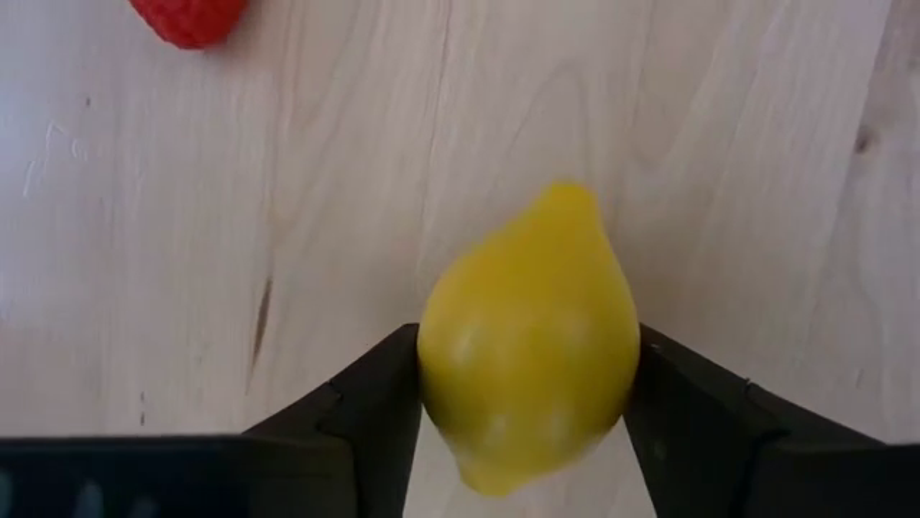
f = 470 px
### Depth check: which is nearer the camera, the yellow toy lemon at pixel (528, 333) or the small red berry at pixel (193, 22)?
The yellow toy lemon is in front.

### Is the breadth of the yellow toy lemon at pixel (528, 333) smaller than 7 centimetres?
yep

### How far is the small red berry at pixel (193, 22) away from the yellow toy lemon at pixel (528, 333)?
I get 4.2 inches.

